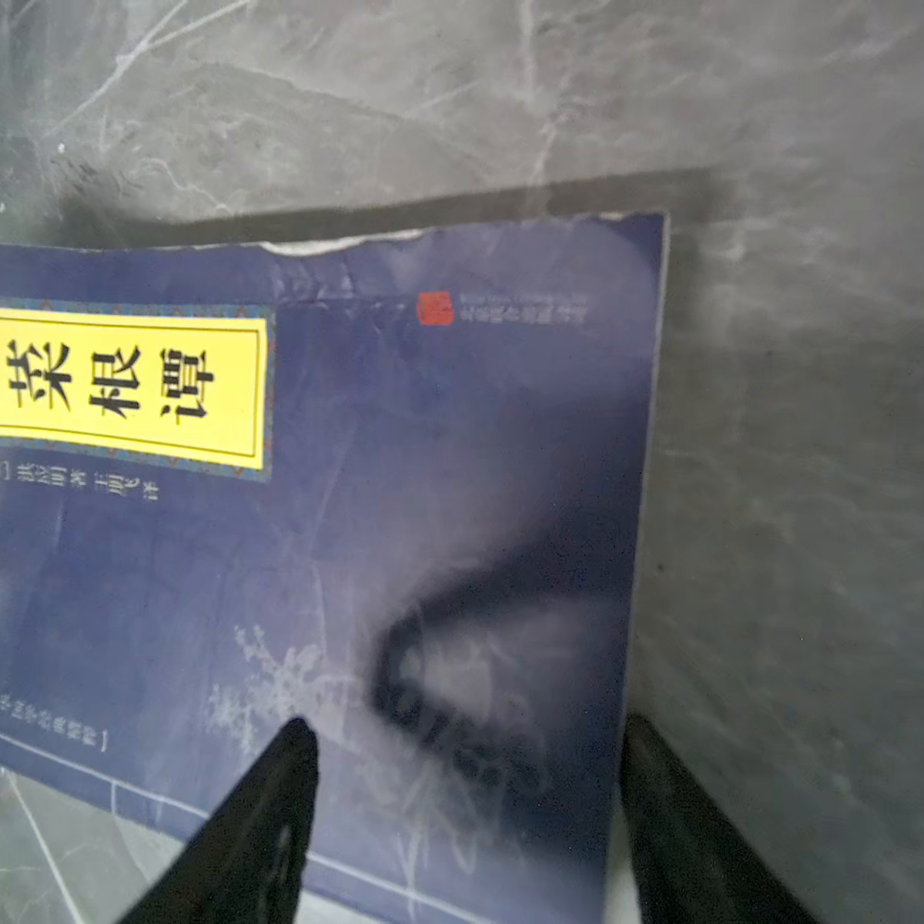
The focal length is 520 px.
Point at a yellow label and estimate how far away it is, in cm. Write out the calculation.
Position in the image: (142, 383)
Edges: (91, 446), (97, 314)
Size in the image = √((97 − 91)² + (446 − 314)²) = 132 px
Physical size ≈ 3.0 cm
Distance from the camera = focal length × physical size ÷ size in the image = 520 × 3.0 ÷ 132 = 11.8 cm
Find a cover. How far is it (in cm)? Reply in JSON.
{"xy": [301, 456], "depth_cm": 10.6}
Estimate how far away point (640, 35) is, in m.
0.087
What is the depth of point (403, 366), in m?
0.095
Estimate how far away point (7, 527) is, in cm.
13.6
